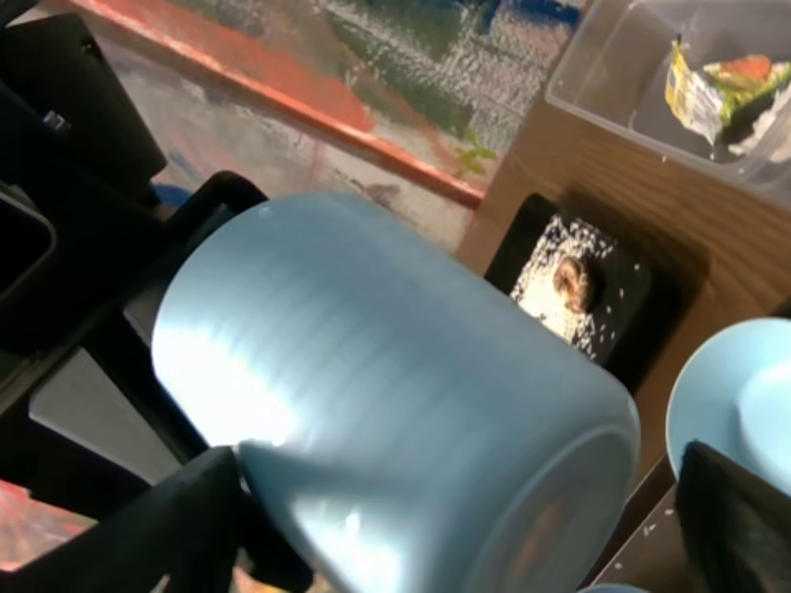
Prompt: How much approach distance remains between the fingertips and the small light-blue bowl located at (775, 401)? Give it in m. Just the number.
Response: 0.204

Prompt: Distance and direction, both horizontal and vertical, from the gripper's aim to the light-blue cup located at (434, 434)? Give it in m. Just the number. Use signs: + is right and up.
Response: [-0.004, 0.018]

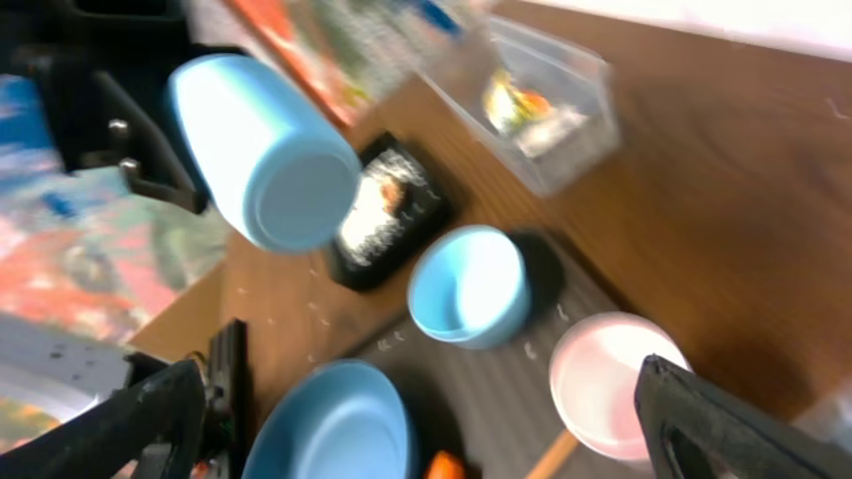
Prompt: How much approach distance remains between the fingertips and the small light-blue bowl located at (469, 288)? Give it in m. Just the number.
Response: 0.328

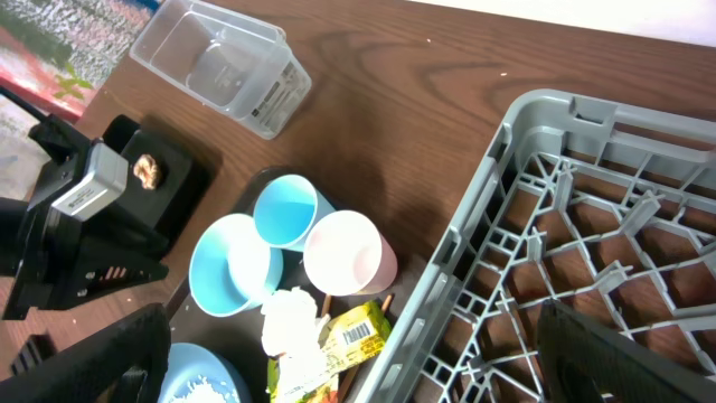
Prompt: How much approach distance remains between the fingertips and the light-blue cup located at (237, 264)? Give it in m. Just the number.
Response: 0.317

